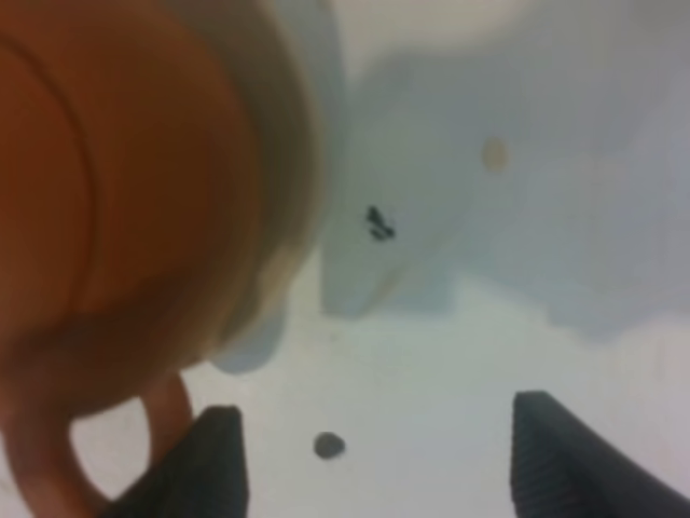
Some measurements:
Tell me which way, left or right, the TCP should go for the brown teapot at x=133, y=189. left
